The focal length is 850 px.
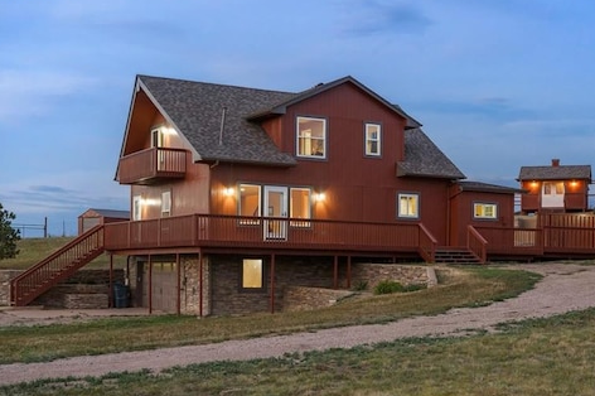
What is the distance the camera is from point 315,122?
111ft

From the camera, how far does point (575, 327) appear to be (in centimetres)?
1610

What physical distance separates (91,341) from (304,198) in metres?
16.2

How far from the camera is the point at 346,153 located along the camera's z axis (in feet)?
112

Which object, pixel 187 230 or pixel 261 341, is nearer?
pixel 261 341

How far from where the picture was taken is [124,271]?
127ft

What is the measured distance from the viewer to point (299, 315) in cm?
2233

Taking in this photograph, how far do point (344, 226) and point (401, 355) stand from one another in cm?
1825

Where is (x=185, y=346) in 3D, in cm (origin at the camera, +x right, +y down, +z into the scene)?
(-214, 285, 1632)

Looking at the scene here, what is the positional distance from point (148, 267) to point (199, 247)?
8.04 metres

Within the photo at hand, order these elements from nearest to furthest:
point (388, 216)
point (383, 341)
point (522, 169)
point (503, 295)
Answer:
point (383, 341) < point (503, 295) < point (388, 216) < point (522, 169)

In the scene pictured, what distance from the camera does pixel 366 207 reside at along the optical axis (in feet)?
113

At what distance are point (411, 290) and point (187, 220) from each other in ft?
27.3

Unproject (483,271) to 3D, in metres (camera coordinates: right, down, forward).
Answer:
(6.07, 2.41, 27.46)

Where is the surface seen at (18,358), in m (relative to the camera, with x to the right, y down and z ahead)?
(-4.96, 2.85, 15.15)

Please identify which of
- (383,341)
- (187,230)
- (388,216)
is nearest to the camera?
(383,341)

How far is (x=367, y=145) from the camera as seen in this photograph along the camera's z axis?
34.7 m

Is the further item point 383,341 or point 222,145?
point 222,145

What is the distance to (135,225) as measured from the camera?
110ft

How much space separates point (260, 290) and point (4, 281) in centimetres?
1078

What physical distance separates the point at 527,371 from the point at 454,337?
3.70m

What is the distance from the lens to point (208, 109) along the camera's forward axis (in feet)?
112
